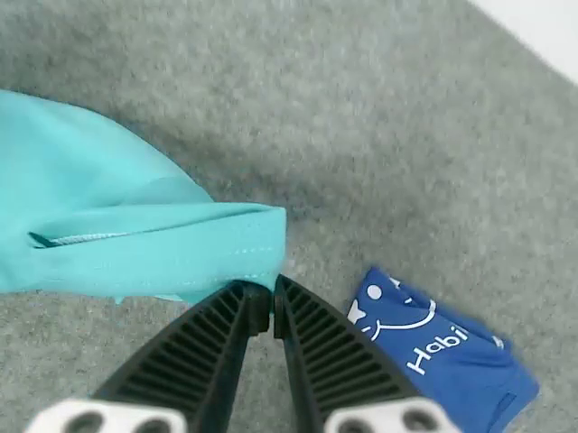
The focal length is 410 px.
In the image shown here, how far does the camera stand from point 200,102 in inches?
11.99

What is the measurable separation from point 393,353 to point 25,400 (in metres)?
0.265

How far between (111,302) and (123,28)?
0.194 meters

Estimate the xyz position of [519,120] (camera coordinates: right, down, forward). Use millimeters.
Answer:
(216, -94, 397)

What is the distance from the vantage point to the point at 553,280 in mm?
404

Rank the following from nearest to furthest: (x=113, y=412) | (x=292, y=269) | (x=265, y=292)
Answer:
(x=113, y=412) < (x=265, y=292) < (x=292, y=269)

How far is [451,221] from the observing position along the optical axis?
369 mm

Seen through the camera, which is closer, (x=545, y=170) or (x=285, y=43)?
(x=285, y=43)

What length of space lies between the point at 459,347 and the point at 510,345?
8.9cm

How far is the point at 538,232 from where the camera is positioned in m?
0.400

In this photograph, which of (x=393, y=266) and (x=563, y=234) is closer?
(x=393, y=266)

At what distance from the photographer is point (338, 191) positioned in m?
0.336

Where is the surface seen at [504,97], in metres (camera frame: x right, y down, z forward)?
(0.198, -0.114, 0.392)

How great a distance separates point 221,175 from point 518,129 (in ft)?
0.953

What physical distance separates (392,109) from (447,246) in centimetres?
13.2

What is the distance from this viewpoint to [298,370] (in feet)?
0.309

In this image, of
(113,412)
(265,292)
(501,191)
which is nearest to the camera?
(113,412)

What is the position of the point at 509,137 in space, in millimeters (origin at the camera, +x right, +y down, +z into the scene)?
(204, -76, 392)

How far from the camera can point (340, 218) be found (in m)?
0.336

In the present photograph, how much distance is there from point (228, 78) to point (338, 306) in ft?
0.655

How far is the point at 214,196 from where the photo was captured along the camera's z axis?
30.5 centimetres

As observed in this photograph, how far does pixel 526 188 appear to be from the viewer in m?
0.397

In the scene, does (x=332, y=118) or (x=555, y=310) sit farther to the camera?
(x=555, y=310)
